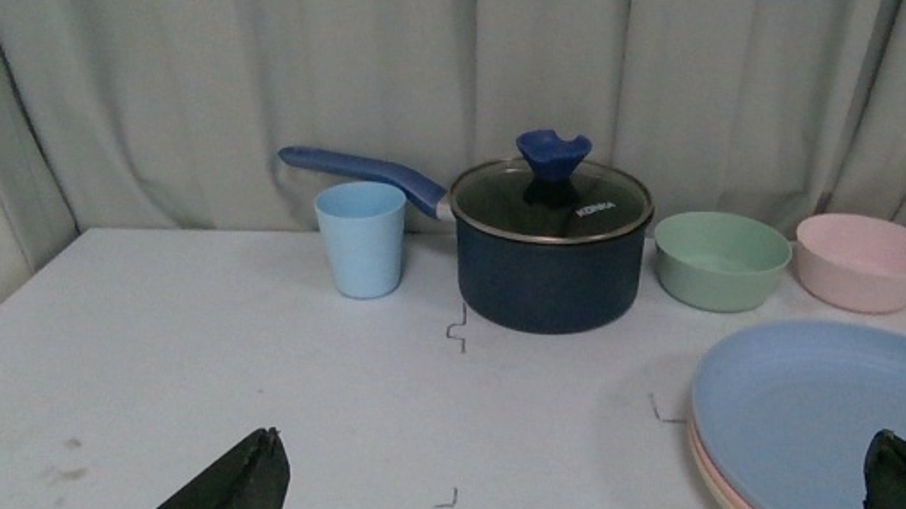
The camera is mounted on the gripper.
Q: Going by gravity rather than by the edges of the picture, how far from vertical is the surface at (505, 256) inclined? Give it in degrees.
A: 5
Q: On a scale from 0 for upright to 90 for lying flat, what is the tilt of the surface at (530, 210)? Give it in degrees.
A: 84
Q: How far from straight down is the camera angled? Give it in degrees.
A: 61
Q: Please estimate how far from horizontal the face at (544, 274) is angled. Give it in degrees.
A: 85
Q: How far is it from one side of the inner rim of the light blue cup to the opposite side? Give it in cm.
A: 6.9
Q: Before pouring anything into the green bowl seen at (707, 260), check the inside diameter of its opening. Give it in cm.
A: 11.1
